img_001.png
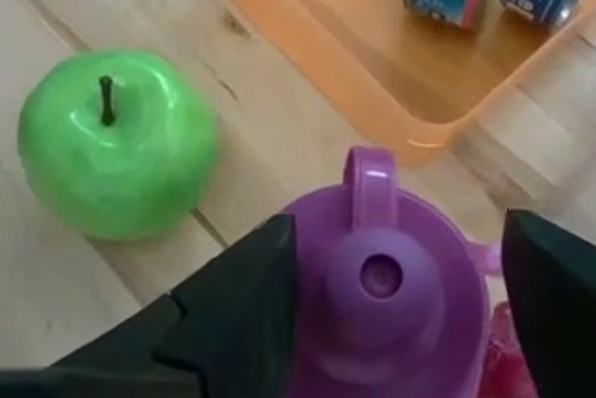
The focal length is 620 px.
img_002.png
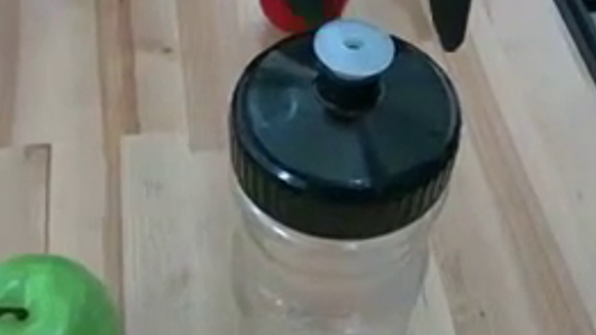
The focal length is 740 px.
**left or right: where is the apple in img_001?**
left

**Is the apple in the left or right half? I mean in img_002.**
left

